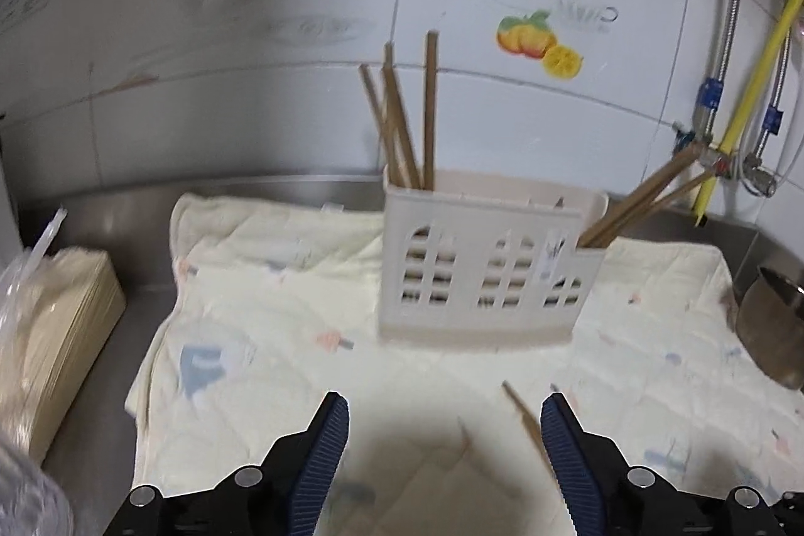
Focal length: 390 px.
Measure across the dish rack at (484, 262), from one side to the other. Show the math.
Physical size ≈ 15.0 cm
Edges: (488, 347), (497, 176)
Size in the image = sqrt((497 - 488)^2 + (347 - 176)^2) = 171 px
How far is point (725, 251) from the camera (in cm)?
51.6
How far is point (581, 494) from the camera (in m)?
0.080
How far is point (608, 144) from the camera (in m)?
0.401
